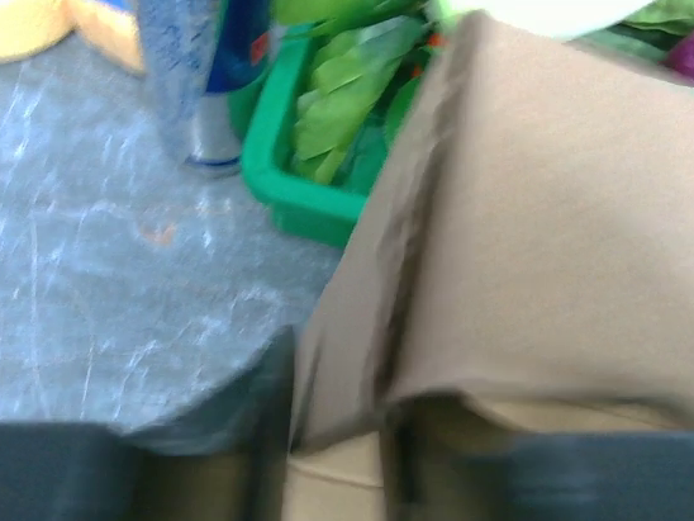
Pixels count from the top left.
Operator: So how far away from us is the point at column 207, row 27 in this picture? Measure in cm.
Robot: Its depth is about 16.7 centimeters.
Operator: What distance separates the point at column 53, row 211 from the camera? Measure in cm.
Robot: Roughly 23.4 centimeters from the viewpoint.
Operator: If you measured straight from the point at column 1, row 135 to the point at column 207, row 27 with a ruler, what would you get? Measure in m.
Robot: I get 0.146 meters.
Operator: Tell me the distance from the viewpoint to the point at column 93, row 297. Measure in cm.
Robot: I'd say 22.3 centimeters.
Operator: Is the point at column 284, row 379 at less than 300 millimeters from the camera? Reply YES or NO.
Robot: YES
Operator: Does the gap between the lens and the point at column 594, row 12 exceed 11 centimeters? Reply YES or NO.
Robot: YES
